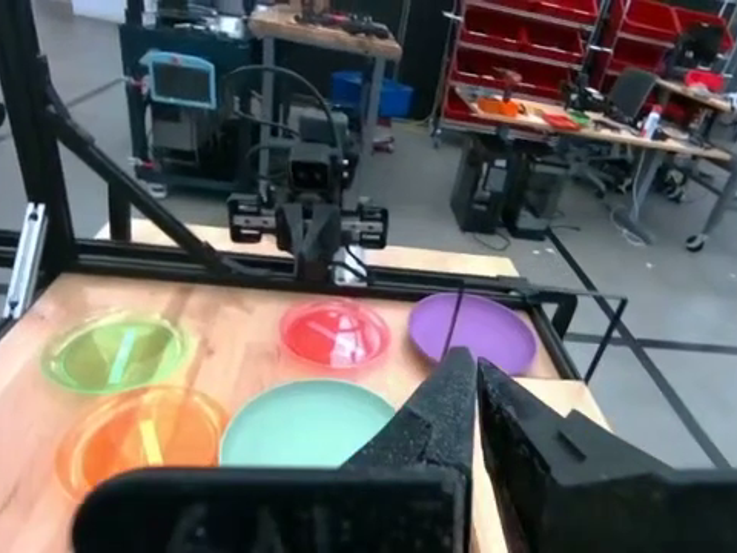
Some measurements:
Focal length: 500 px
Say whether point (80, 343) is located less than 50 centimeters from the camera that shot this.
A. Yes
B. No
B
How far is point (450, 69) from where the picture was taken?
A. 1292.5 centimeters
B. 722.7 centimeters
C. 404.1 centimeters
C
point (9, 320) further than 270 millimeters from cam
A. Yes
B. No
A
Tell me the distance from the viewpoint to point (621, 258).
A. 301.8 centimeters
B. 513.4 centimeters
A
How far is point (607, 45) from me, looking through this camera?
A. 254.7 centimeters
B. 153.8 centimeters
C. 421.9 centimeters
C
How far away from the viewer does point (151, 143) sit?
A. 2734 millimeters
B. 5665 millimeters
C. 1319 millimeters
A
